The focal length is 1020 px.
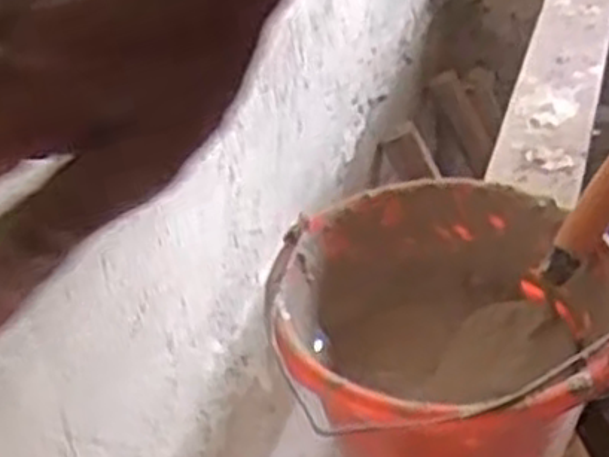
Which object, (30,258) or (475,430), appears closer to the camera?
(30,258)

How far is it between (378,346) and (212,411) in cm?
34.9

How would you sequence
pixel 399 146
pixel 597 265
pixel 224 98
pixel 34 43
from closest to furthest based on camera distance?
pixel 34 43 < pixel 224 98 < pixel 597 265 < pixel 399 146

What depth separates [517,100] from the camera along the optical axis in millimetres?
1202

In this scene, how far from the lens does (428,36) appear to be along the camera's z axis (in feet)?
5.901

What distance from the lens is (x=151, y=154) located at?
0.284m

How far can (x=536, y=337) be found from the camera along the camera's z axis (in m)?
0.731

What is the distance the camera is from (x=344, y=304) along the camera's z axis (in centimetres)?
79.7

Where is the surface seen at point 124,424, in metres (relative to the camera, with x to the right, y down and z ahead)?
(-0.156, 0.170, 0.896)

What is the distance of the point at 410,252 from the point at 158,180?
528mm

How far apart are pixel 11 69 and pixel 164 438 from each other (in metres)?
0.756

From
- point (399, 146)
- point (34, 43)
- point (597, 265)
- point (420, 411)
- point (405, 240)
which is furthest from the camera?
point (399, 146)

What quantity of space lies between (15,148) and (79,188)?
0.074ft

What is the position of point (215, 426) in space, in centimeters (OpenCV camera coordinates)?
(-9.4, 20.9, 108.8)

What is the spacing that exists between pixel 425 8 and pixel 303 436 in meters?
0.765

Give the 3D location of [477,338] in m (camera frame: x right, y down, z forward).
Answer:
(0.126, 0.081, 0.746)

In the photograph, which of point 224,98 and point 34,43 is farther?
point 224,98

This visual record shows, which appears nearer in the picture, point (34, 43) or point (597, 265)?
point (34, 43)

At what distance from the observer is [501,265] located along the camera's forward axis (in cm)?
81.6

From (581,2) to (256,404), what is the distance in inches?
28.22

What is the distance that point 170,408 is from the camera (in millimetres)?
976

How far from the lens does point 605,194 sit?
0.697 meters

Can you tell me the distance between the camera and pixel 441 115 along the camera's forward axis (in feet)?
6.519
